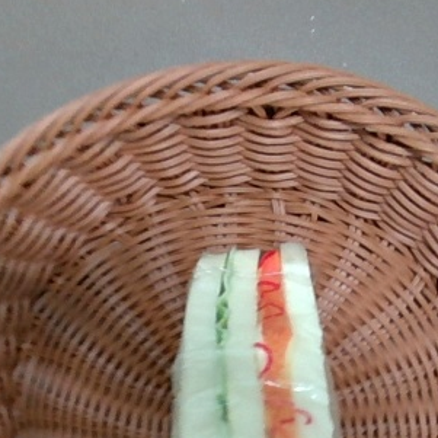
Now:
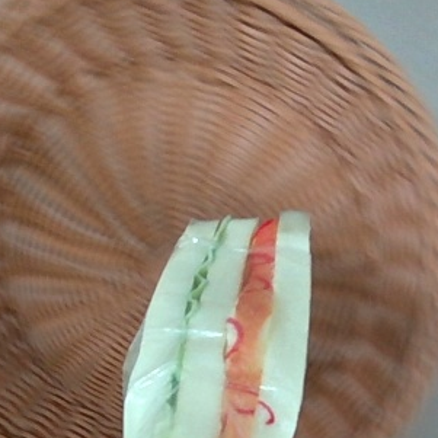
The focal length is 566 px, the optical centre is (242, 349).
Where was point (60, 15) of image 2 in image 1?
[143, 133]
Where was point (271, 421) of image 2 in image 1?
moved
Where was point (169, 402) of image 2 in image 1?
moved
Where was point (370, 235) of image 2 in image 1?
out of view
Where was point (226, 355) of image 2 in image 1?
moved
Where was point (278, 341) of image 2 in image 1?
moved
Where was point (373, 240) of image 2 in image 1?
out of view
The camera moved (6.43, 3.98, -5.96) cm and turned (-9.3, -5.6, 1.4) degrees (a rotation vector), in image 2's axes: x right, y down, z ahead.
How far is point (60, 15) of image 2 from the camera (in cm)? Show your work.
Same point in image 1: (143, 133)
Lens distortion: small
Corrected for the turn = (143, 133) rotated by (9.3, 5.6, -1.4) degrees = (187, 26)
Shift in x = 187 - 60 = 127 px
Pixels from centre = 187 - 242 = -55 px
Depth = (focal length * move right - pixels from centre * move ahead) / shift = (566 * 6.43 - (-55) * (-5.96)) / 127 = (3639.38 - 327.8) / 127 = 3311.58 / 127 = 26.1 cm
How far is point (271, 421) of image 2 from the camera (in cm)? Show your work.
Same point in image 1: it moved, so can't triangulate
Estimated depth: about 13.9 cm
